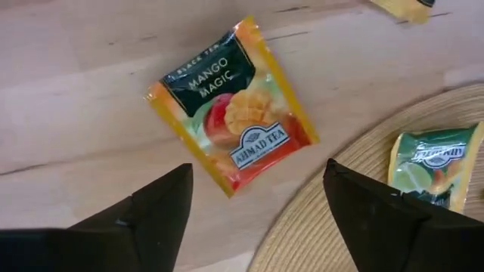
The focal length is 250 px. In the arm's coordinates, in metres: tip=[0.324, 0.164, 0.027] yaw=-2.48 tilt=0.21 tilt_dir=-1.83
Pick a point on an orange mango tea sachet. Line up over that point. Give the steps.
Orange mango tea sachet: pixel (232, 104)
Going straight down, the gripper lands at: (251, 155)
Offset right in the image ~ -0.010 m
Offset up in the image ~ 0.028 m
Image right, in the arm's axes = (cos(yaw), sin(yaw)) = (cos(-2.48), sin(-2.48)) = (-0.789, -0.614)
Image up, in the arm's axes = (-sin(yaw), cos(yaw)) = (0.614, -0.789)
Move = offset right * image right + offset up * image up = -0.010 * (-0.789, -0.614) + 0.028 * (0.614, -0.789) = (0.025, -0.016) m
Goal = tip + move = (0.324, 0.164) + (0.025, -0.016) = (0.349, 0.148) m
Length of the move = sqrt(0.025**2 + (-0.016)**2) = 0.030 m
Already lined up (within 0.02 m)? 0.030 >= 0.02, so no
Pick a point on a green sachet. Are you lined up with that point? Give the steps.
Green sachet: pixel (435, 159)
Going straight down, the gripper lands at: (251, 155)
Offset right in the image ~ 0.123 m
Offset up in the image ~ -0.011 m
Image right, in the arm's axes = (cos(yaw), sin(yaw)) = (cos(-2.48), sin(-2.48)) = (-0.789, -0.614)
Image up, in the arm's axes = (-sin(yaw), cos(yaw)) = (0.614, -0.789)
Move = offset right * image right + offset up * image up = 0.123 * (-0.789, -0.614) + (-0.011) * (0.614, -0.789) = (-0.104, -0.067) m
Goal = tip + move = (0.324, 0.164) + (-0.104, -0.067) = (0.220, 0.097) m
Length of the move = sqrt((-0.104)**2 + (-0.067)**2) = 0.124 m
Lined up (within 0.02 m)? 0.124 >= 0.02, so no
